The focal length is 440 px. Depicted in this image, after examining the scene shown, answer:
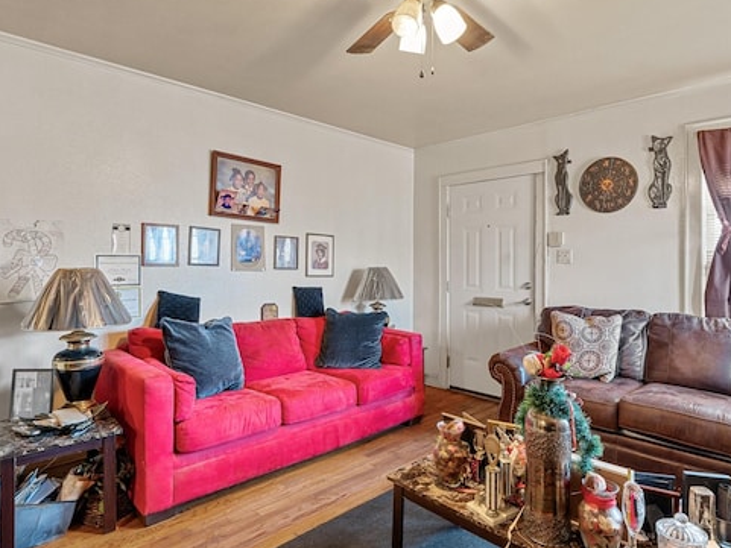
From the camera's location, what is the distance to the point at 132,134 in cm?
289

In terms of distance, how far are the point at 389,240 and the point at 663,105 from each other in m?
2.48

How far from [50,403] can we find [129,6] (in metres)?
2.02

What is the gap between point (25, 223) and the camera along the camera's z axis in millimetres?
2499

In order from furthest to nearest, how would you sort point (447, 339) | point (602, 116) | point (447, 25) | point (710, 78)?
point (447, 339)
point (602, 116)
point (710, 78)
point (447, 25)

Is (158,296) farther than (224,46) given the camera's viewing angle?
Yes

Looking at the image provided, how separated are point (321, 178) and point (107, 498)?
276cm

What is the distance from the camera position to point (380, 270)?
4.05 m

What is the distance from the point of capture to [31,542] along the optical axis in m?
1.94

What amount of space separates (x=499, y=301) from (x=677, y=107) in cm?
196

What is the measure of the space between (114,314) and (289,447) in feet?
3.94

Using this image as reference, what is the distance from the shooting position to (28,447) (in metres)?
1.92

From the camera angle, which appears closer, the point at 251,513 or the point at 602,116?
the point at 251,513

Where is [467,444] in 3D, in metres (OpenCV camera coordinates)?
(0.40, 0.67, 1.72)

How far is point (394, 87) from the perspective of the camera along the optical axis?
120 inches

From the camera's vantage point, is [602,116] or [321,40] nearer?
[321,40]

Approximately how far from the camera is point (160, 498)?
2.12 metres

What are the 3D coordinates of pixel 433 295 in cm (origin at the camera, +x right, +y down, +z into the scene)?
(71, 22, 454)

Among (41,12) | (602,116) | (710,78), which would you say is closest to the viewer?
(41,12)

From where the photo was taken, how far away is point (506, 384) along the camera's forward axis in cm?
276

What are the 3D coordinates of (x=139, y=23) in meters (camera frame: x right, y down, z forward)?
(-1.15, -1.28, 2.30)

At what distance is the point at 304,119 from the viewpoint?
374cm

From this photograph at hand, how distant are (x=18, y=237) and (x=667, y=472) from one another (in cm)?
371
